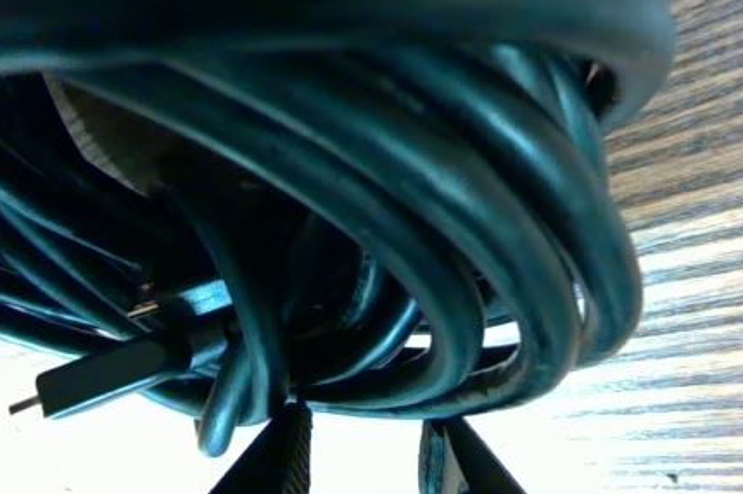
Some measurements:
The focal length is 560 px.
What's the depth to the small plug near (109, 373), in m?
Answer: 0.090 metres
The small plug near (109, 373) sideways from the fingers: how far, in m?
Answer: left: 0.042 metres
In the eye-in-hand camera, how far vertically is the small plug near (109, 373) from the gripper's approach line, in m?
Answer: up: 0.011 metres
